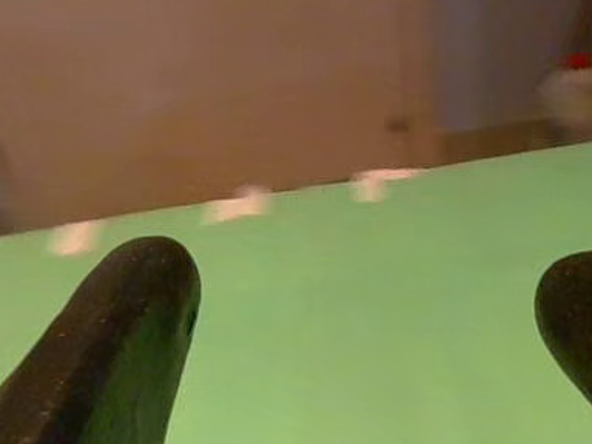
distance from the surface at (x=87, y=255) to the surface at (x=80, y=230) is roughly 4.0 centimetres
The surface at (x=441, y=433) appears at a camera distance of 32.6 centimetres.
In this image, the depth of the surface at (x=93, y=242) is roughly 53.2 centimetres.
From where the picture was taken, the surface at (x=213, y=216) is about 53.0 centimetres away.
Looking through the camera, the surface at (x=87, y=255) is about 51.9 centimetres away.
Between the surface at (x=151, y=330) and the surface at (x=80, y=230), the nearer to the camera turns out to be the surface at (x=151, y=330).
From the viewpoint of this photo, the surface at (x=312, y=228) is 49.2 centimetres away.
